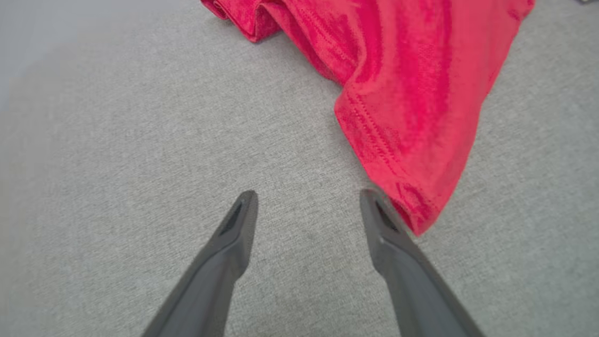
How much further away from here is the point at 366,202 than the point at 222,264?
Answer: Close to 0.022 m.
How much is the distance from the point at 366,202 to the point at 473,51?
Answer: Looks like 0.122 m.
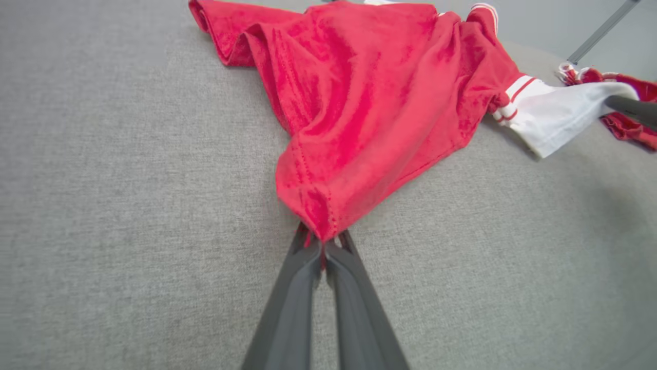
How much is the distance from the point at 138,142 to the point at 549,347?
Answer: Looks like 0.286 m.
